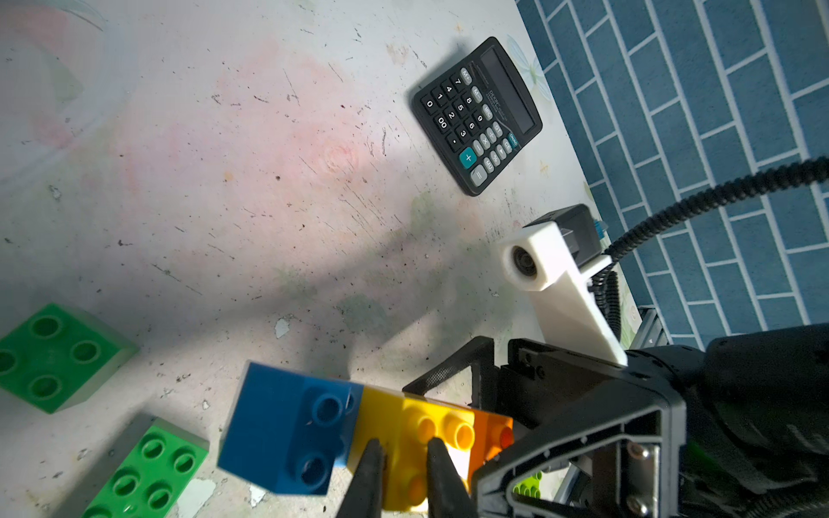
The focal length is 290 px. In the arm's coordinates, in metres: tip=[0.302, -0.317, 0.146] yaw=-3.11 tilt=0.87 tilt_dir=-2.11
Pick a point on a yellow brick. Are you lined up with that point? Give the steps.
Yellow brick: at (404, 430)
Where the gripper would land, going straight down: (405, 442)
Error right in the picture ≈ -0.003 m
Error up in the picture ≈ 0.005 m
Picture right, in the arm's axes = (cos(yaw), sin(yaw)) = (cos(-3.11), sin(-3.11)) = (-1.000, -0.032)
Picture up, in the arm's axes = (-sin(yaw), cos(yaw)) = (0.032, -1.000)
Move = error right * picture right + error up * picture up = -0.003 * (-1.000, -0.032) + 0.005 * (0.032, -1.000) = (0.003, -0.005) m
New position = tip + move = (0.302, -0.317) + (0.003, -0.005) = (0.305, -0.322) m
Length of the move = sqrt(0.003^2 + (-0.005)^2) = 0.006 m
Lined up (within 0.02 m)? 0.006 < 0.02, so yes
